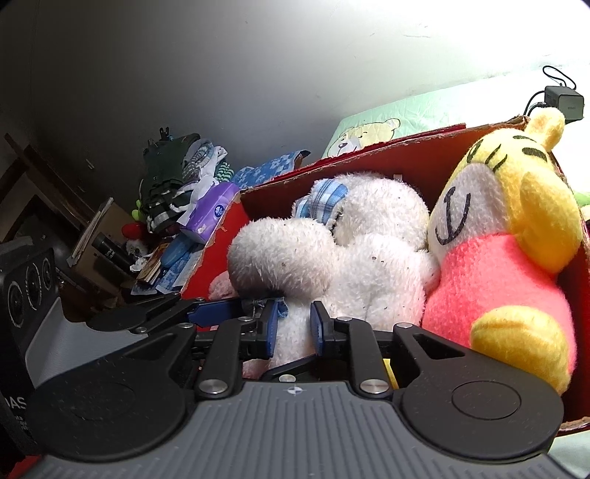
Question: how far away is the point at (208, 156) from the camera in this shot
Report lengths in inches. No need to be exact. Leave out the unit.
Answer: 28

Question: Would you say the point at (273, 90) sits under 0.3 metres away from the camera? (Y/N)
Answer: N.

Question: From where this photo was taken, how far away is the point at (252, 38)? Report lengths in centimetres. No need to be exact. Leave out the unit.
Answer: 52

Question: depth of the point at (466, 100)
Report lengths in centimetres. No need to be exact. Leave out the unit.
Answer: 39

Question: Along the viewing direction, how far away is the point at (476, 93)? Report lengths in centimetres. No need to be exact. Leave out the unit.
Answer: 38

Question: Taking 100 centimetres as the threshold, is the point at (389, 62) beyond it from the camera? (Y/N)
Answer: N.

